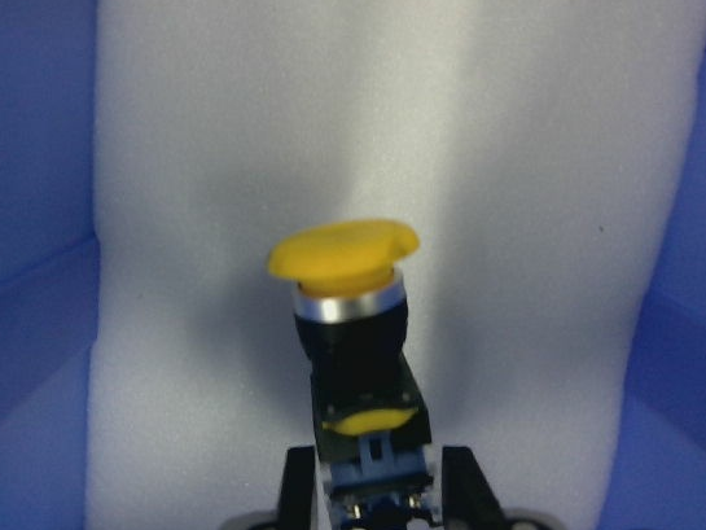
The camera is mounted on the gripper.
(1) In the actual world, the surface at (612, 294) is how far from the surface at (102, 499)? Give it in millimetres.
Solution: 179 millimetres.
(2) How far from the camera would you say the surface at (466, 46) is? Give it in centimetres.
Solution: 17.3 centimetres.
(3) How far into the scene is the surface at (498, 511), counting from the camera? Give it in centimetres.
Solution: 12.4 centimetres.
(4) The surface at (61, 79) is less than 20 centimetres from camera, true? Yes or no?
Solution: Yes.
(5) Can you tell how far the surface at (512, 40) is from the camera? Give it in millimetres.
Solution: 173 millimetres.
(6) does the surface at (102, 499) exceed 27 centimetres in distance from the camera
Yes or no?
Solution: No.
